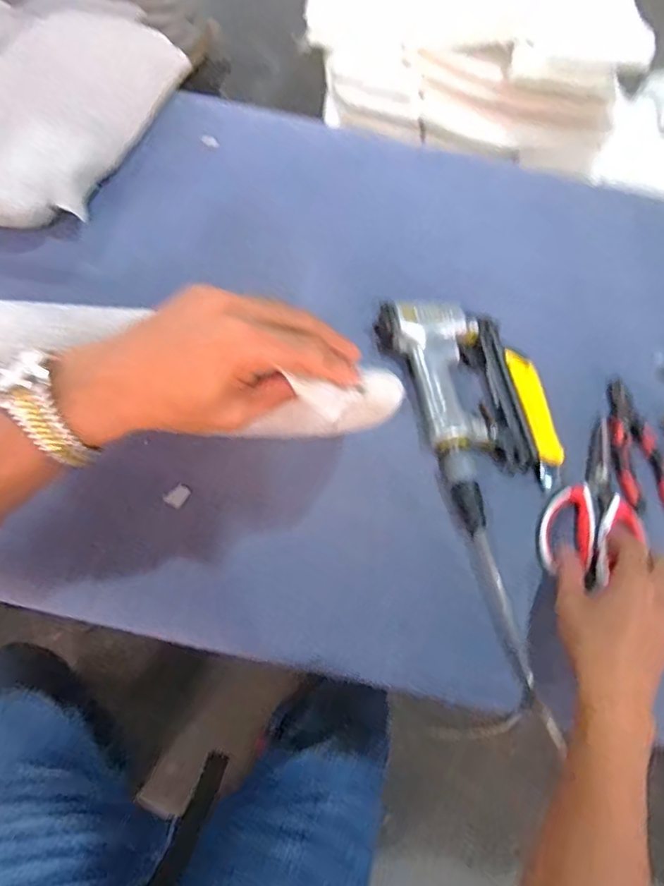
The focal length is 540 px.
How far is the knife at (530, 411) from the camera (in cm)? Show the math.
Opposite edges: (511, 349), (551, 490)
Physical span parallel to the image plane ~ 14.9 cm
Span in pixels = sqrt((551 - 511)**2 + (490 - 349)**2) = 147 px
Depth = focal length * physical span / span in pixels = 540 * 14.9 / 147 = 54.7 cm
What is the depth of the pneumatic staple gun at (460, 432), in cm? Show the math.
Opposite edges: (381, 304), (484, 528)
Physical span parallel to the image plane ~ 24.7 cm
Span in pixels = sqrt((484 - 381)**2 + (528 - 304)**2) = 247 px
Depth = focal length * physical span / span in pixels = 540 * 24.7 / 247 = 54.0 cm
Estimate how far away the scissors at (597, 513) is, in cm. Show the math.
Opposite edges: (604, 418), (588, 587)
Physical span parallel to the image plane ~ 16.1 cm
Span in pixels = sqrt((604 - 588)**2 + (587 - 418)**2) = 170 px
Depth = focal length * physical span / span in pixels = 540 * 16.1 / 170 = 51.1 cm
